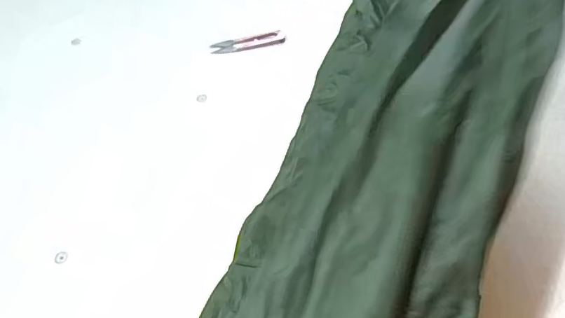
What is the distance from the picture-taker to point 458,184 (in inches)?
11.15

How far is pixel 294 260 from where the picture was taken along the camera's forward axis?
25.9cm

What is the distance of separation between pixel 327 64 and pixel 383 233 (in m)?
0.35

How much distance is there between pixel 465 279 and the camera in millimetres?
271

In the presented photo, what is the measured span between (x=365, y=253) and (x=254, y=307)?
0.07 m

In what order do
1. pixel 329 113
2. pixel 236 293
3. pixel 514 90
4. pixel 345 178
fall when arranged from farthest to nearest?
pixel 329 113 > pixel 236 293 > pixel 514 90 > pixel 345 178

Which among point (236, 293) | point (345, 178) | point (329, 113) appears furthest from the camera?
point (329, 113)

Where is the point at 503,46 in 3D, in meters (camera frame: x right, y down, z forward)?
(0.137, -0.070, 0.299)

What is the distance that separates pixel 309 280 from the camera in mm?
257

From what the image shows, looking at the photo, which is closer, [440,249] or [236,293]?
[440,249]

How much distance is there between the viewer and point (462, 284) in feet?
0.89

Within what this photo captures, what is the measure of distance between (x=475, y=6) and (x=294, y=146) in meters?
0.27

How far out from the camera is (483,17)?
29.9cm

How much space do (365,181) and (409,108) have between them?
0.05 meters

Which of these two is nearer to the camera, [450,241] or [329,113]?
[450,241]

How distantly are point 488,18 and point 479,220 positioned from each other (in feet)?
0.41

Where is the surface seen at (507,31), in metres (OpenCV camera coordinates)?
(0.140, -0.079, 0.299)

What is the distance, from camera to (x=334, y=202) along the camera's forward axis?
0.26m

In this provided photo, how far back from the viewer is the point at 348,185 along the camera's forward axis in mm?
264

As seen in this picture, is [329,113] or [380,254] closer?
[380,254]

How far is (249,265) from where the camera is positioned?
0.43 m

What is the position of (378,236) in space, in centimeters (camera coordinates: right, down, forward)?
(5.3, 4.3, 26.7)

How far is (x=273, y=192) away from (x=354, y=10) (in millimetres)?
284
